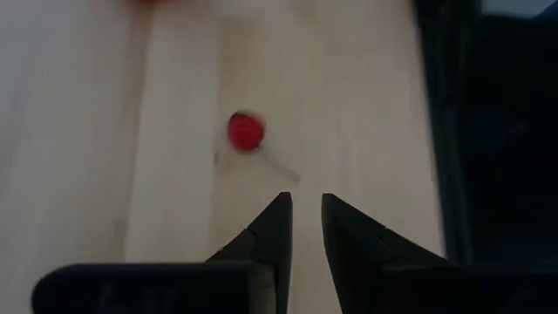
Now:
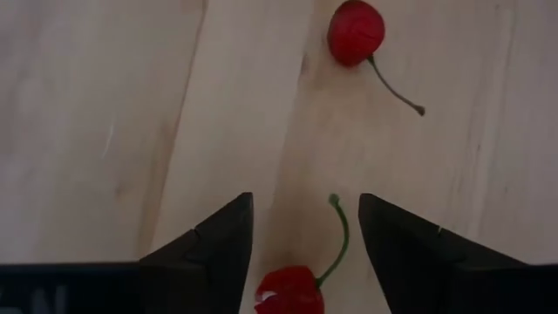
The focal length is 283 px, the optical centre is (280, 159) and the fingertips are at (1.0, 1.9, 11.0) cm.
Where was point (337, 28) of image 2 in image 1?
[231, 132]
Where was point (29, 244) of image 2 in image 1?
out of view
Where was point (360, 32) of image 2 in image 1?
[246, 134]
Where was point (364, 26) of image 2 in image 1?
[247, 130]
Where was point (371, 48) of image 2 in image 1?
[256, 142]
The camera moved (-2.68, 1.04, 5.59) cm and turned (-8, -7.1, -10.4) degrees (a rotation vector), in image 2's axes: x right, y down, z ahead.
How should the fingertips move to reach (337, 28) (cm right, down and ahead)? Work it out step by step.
In image 1: (231, 132)
Lens distortion: small
Without the rotation = (231, 132) rotated by (8, 7.1, 10.4) degrees = (275, 87)
Disparity in x = 275 - 337 = -62 px
Pixels from centre = 275 - 280 = -5 px
Depth = (focal length * move right - pixels from centre * move ahead) / disparity = (283 * (-2.68) - (-5) * 5.59) / (-62) = (-758.44 - (-27.95)) / (-62) = -730.49 / (-62) = 11.8 cm
Right of the camera = (x - centre x) * depth / focal length = (337 - 280) * 11.8 / 283 = 2.4 cm
Down from the camera = (y - centre y) * depth / focal length = (28 - 159) * 11.8 / 283 = -5.5 cm
From the fingertips = (right, down, depth) - fingertips = (2.4, -5.5, 11.8) - (1.0, 1.9, 11.0) = (1.4, -7.4, 0.8) cm
Is that point where the fingertips would close? no
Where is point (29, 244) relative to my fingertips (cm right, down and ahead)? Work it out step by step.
In image 1: out of view, so can't triangulate
Depth ≈ 11.5 cm
Right of the camera ≈ -10.4 cm
Down from the camera ≈ 3.5 cm
From the fingertips = (right, down, depth) - fingertips = (-10.4, 3.5, 11.5) - (1.0, 1.9, 11.0) = (-11.4, 1.6, 0.5) cm
Is that point where the fingertips would close? no
